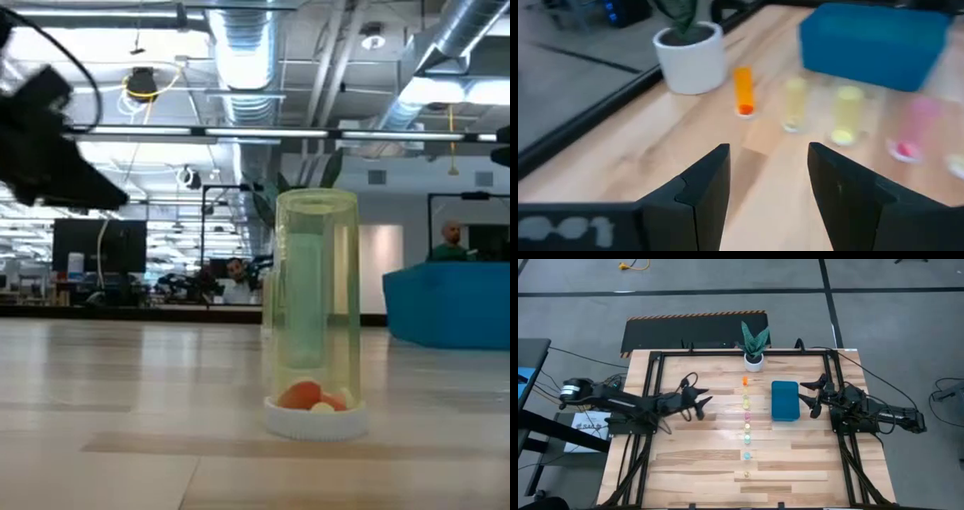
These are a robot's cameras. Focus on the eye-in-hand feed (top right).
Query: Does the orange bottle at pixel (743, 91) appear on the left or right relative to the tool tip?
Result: left
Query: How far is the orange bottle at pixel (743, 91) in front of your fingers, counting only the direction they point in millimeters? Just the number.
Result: 209
